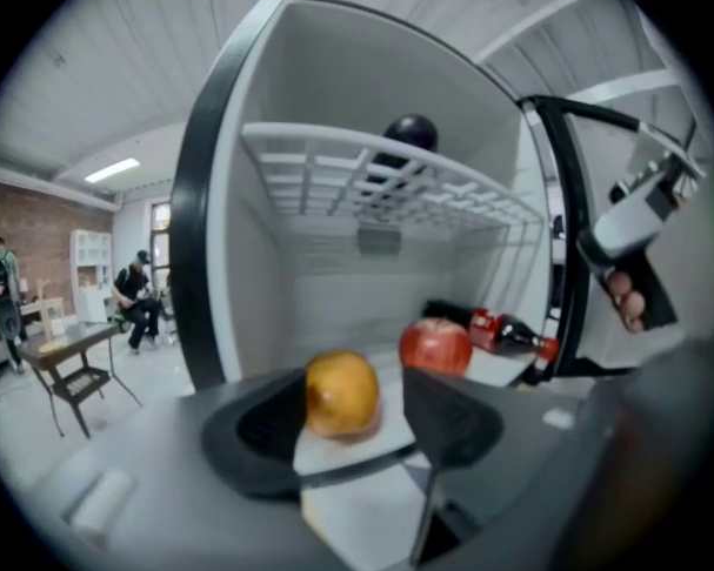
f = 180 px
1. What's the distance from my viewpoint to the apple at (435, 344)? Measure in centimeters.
14.7 centimeters
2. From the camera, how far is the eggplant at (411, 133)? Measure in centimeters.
9.2 centimeters
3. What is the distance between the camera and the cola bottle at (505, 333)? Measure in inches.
7.8 inches
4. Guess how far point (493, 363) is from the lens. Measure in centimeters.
19.1 centimeters
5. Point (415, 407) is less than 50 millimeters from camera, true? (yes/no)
no
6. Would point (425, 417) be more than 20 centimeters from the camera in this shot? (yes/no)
no
